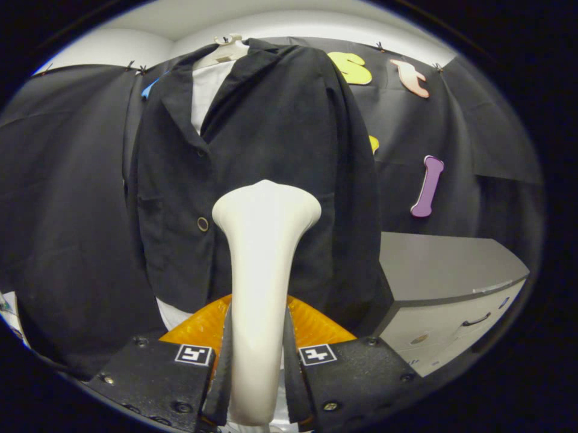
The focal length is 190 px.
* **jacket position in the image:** (255, 150)
